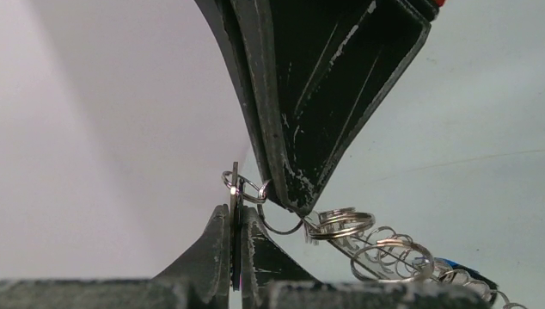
depth of the spot at <462, 245>
Roughly is fine.
Answer: Close to 15 inches.
How far does the spot at <270, 259> lie from the point of view of this shot? Roughly is fine.
Answer: Roughly 4 inches.
The spot at <335, 21> and the spot at <184, 2>: which one is nearer to the camera?
Answer: Looks like the spot at <335, 21>.
Which is further off, the spot at <340, 36> or the spot at <278, 233>?
Answer: The spot at <278, 233>, it's more distant.
What's the spatial distance between the spot at <335, 21> and the spot at <278, 233>? Roughly is fine.
Answer: 20 inches or so.
How far does the camera sit from the spot at <523, 64>? Roughly is fine.
Answer: I'd say 17 inches.
